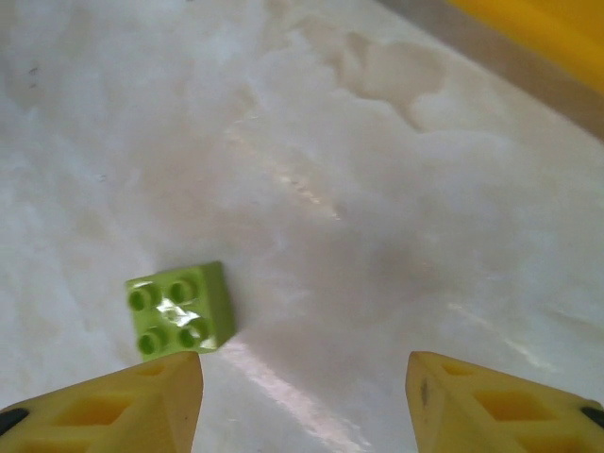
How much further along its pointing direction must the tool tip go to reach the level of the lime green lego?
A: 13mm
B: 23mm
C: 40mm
C
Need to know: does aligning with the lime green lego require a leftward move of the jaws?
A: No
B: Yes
B
